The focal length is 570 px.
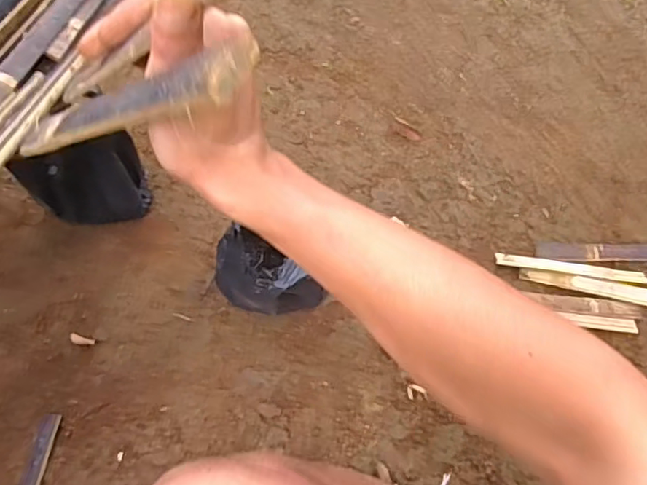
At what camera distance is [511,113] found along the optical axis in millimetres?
951

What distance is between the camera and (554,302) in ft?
2.58

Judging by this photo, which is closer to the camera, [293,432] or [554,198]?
[293,432]

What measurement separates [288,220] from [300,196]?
0.01m

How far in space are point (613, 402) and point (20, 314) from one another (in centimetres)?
77.2

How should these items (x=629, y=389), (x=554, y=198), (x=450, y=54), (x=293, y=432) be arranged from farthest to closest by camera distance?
(x=450, y=54), (x=554, y=198), (x=293, y=432), (x=629, y=389)

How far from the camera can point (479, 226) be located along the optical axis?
85.0cm

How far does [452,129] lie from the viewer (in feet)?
3.07

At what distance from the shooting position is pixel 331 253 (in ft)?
1.02

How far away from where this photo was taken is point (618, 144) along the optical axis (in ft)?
3.00

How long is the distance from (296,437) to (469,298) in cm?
48.7

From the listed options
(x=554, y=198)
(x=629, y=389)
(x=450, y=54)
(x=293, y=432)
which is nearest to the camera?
(x=629, y=389)

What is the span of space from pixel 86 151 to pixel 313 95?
39.9 centimetres

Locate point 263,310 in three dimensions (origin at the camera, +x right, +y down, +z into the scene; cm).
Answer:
(-7.6, 8.6, 73.5)

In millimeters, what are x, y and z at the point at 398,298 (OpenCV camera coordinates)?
(40, 29, 303)

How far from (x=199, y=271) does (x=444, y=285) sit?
0.59 metres

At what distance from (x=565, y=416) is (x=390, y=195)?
627 mm

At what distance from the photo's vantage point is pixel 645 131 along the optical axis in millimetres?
923

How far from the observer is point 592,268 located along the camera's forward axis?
0.80m

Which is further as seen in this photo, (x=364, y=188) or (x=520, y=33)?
(x=520, y=33)

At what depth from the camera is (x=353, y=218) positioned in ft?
1.04

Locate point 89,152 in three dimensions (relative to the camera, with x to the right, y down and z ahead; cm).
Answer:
(-30.6, -11.9, 75.0)

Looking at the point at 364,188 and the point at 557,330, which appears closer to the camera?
the point at 557,330
